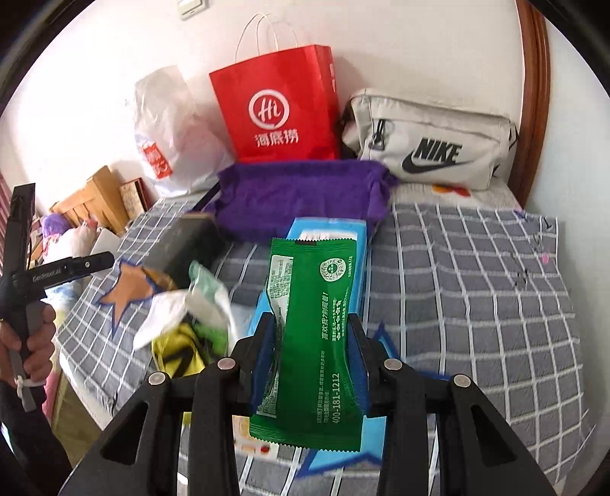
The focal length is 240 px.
What is the distance between the camera and pixel column 373, row 355? Answer in inches. Digits only. Answer: 3
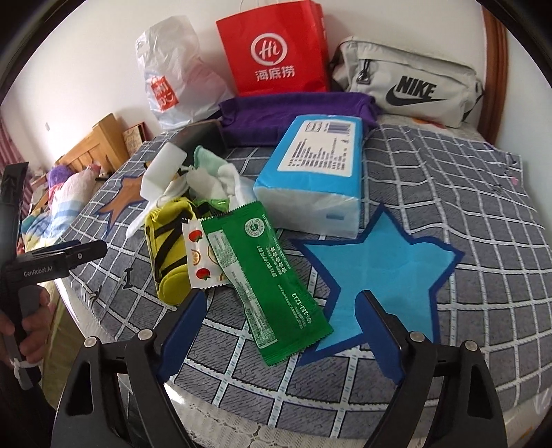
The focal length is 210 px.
What is the distance between the camera and pixel column 367, row 239? Answer in inches. Digits only. Answer: 7
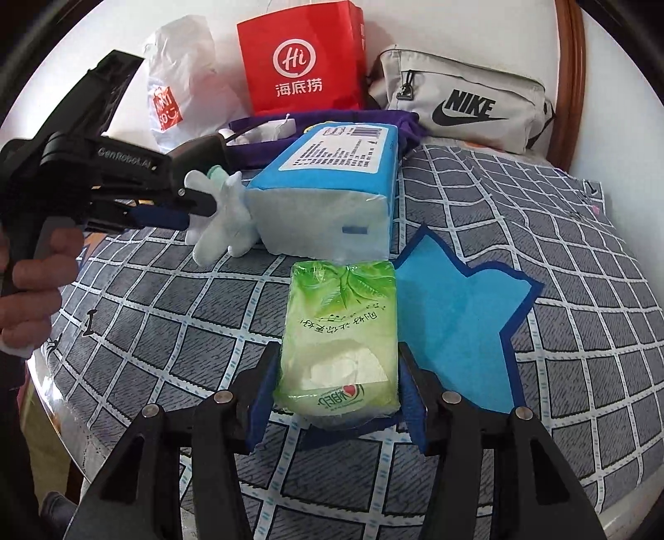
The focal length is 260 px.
What is the distance between the camera and pixel column 414, row 479? Answer in inches. Digits only. Answer: 3
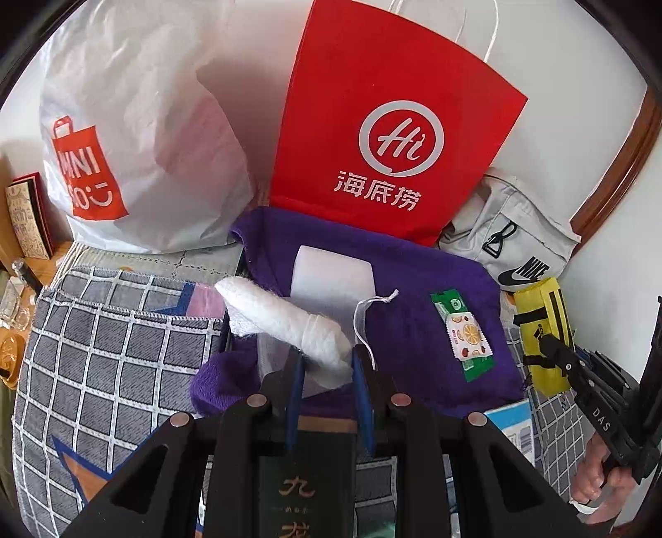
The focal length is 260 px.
What is the distance between the camera and pixel column 144, row 413? Answer in inches. Digits only. Answer: 6
